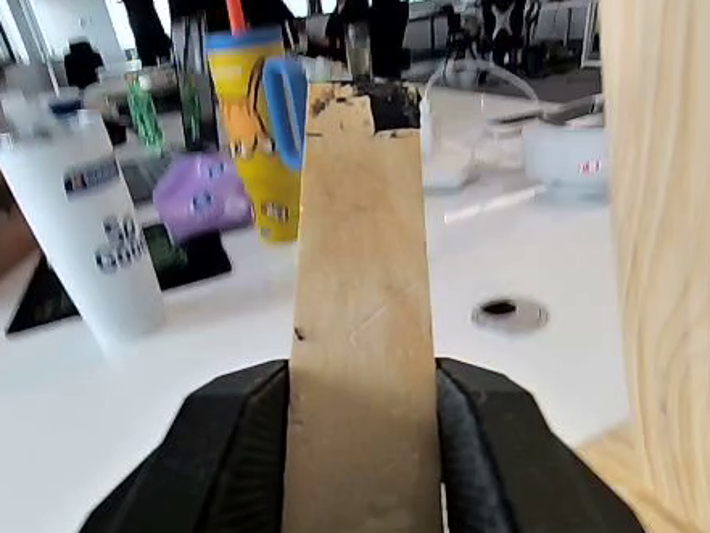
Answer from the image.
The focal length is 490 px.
What's the camera's distance to pixel (169, 445)? Round it. Tell me briefly. Maybe 6 centimetres.
What is the depth value of pixel (301, 471)? Round it. Tell me briefly. 8 centimetres or so.
Distance between pixel (169, 445) and pixel (314, 350) please
Round it. Tell me briefly. Best guess: 4 centimetres.
For this photo, is pixel (668, 234) or pixel (351, 359) closer to the camera? Tell me briefly. That's pixel (351, 359).
